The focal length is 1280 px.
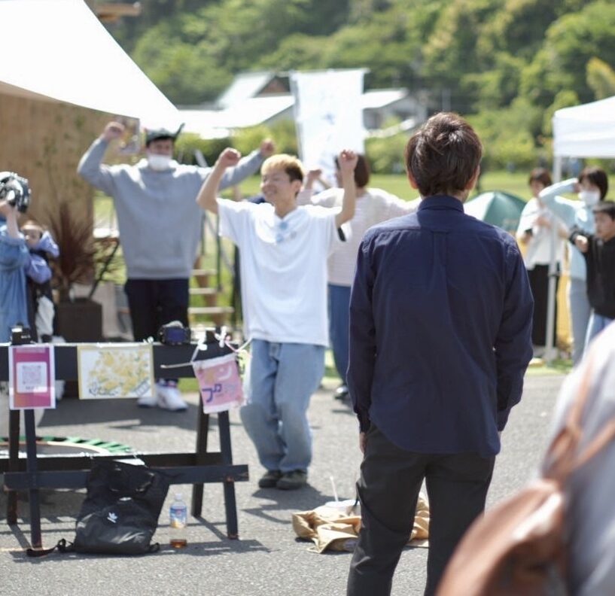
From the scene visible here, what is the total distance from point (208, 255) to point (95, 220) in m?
9.78

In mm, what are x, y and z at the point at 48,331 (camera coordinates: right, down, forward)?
(-1665, 215, 8258)

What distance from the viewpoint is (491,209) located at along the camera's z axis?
1416 cm

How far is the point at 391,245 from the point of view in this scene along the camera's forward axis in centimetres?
404

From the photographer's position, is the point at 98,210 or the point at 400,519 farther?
the point at 98,210

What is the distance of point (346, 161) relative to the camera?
259 inches

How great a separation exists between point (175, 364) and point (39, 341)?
67.4 inches

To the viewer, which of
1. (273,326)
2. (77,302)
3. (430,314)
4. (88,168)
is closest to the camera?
(430,314)

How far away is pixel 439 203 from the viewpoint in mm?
4086

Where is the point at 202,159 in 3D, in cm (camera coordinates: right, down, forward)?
(-126, -167, 1543)

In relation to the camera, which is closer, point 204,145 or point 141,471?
point 141,471

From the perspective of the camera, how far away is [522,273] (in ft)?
13.6

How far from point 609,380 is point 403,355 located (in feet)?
6.43

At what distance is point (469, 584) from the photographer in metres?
2.06

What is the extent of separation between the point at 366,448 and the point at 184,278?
570 centimetres

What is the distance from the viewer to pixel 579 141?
969 cm

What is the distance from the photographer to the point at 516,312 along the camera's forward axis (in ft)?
13.6

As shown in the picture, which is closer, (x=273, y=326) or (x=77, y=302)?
(x=273, y=326)

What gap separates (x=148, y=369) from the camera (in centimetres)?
648

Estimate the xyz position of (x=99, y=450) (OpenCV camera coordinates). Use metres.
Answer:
(-1.15, 0.85, 7.13)

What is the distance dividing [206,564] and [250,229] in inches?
83.0

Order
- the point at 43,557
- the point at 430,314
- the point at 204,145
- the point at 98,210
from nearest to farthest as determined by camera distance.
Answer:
1. the point at 430,314
2. the point at 43,557
3. the point at 98,210
4. the point at 204,145

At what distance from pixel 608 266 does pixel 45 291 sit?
14.2ft
